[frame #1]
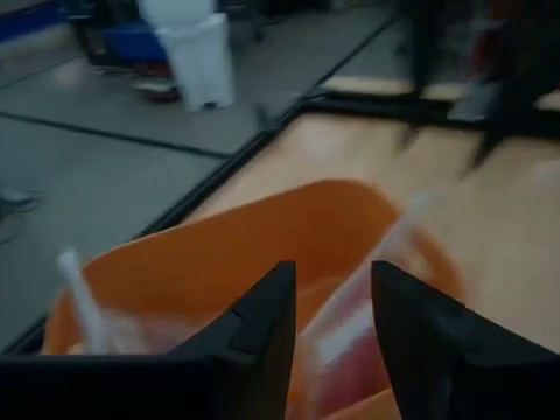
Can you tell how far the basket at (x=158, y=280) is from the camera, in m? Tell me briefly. Around 0.34 m.
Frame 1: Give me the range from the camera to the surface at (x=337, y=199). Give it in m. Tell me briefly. 0.36 m or so.
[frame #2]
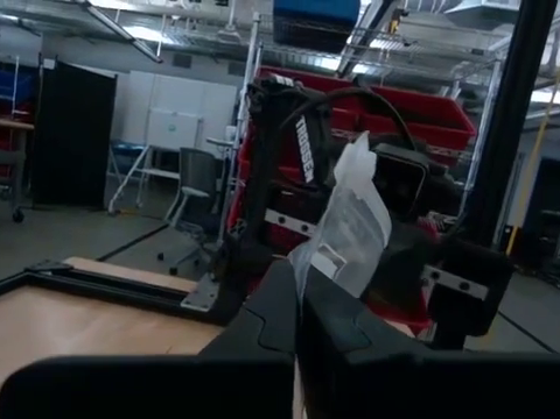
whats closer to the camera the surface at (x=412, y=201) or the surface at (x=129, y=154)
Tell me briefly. The surface at (x=412, y=201), it seems.
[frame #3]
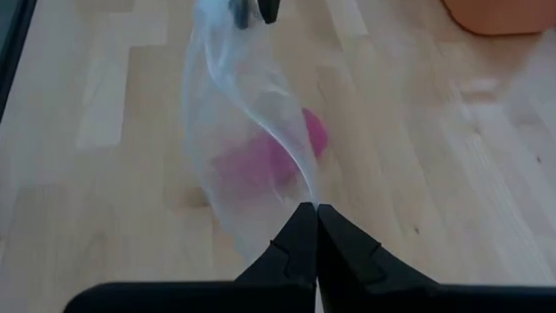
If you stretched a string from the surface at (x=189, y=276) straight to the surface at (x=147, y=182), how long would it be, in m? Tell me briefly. roughly 0.10 m
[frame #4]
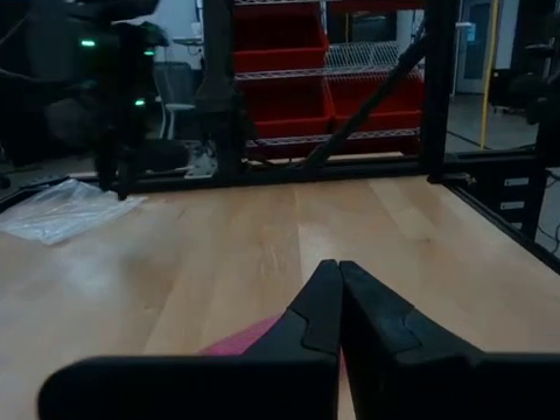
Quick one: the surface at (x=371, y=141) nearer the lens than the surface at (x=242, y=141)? no
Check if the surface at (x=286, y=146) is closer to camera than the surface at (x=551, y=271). no
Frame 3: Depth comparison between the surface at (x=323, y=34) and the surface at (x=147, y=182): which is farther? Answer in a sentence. It's the surface at (x=323, y=34).
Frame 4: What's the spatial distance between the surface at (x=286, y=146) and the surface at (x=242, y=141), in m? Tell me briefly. Best guess: 1.35 m.
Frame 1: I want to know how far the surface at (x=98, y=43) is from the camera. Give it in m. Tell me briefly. Depth: 3.61 m.
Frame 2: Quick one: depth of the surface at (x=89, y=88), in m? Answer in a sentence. The surface at (x=89, y=88) sits about 4.23 m away.
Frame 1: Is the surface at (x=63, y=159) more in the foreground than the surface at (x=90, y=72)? yes
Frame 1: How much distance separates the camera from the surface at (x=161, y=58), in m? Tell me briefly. Estimated at 2.80 m.
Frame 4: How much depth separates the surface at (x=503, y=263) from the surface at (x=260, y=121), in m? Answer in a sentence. The gap is 1.57 m.
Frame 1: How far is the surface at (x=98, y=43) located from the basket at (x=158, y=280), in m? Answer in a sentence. I'd say 3.97 m.
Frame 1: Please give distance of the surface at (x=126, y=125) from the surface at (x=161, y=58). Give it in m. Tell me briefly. 0.56 m
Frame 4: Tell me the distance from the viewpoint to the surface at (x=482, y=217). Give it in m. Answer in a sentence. It's 0.48 m away.
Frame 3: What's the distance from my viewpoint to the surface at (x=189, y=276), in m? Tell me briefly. 0.27 m, roughly.
